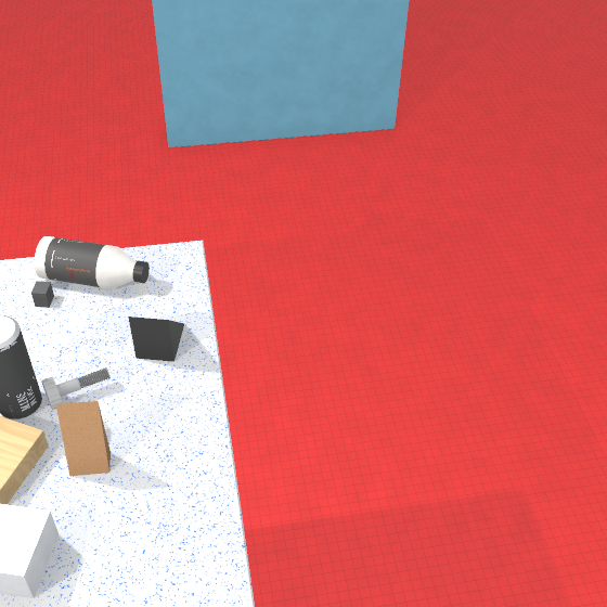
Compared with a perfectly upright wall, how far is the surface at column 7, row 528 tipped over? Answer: 90 deg.
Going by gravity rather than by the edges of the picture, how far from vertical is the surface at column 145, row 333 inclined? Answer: 0 deg.
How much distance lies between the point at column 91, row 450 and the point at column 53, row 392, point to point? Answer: 0.102 m.
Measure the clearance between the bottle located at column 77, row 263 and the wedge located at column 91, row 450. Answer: 0.261 m.
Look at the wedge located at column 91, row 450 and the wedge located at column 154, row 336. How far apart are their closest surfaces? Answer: 0.148 m.
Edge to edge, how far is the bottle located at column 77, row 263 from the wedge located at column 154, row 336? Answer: 0.056 m.
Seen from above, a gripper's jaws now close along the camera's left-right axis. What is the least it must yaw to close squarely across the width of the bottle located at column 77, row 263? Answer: 80 deg.
